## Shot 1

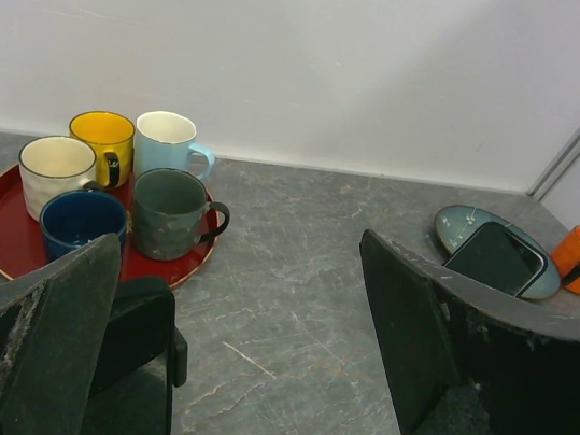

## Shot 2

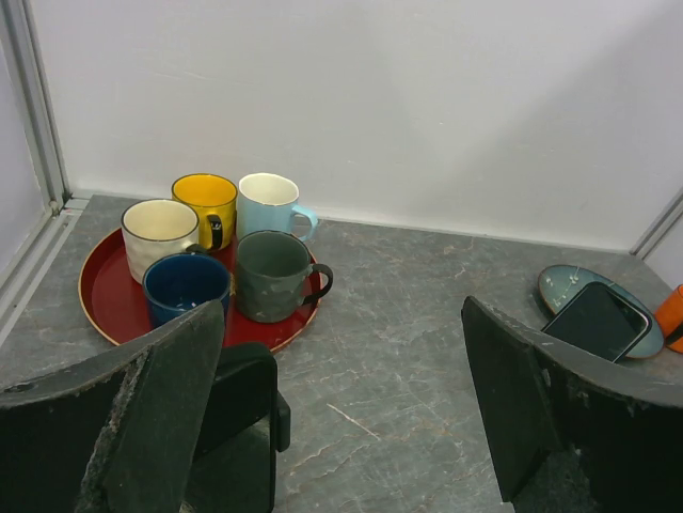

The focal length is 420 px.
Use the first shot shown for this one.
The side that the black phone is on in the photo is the right.
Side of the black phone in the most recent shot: right.
